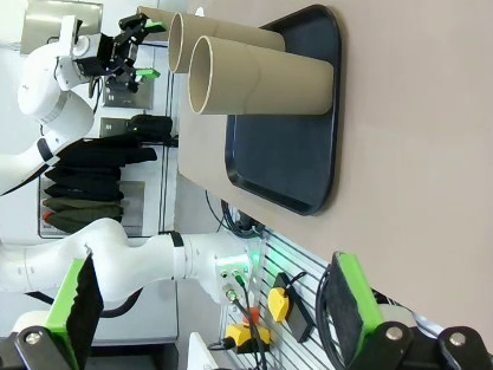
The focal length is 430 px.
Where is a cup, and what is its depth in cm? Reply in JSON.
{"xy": [238, 78], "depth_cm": 43.2}
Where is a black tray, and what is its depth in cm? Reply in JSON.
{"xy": [279, 155], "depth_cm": 61.4}
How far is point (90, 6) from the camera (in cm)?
408.7
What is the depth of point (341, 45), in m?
0.467
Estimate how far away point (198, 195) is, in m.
3.823
